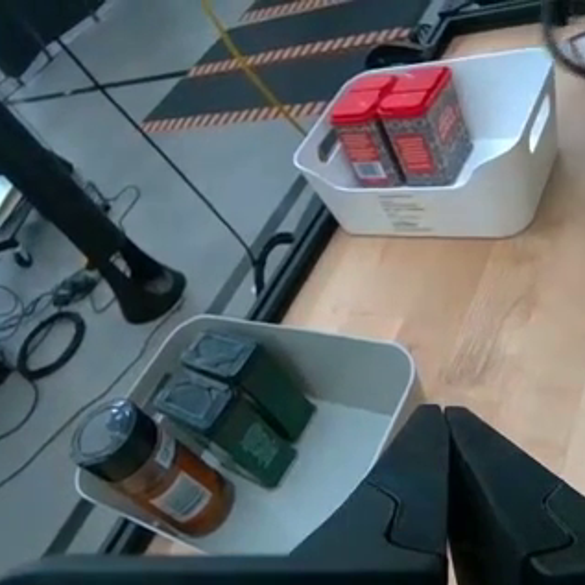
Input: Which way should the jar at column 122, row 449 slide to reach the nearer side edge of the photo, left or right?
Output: left
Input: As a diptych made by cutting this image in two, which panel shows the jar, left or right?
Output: left
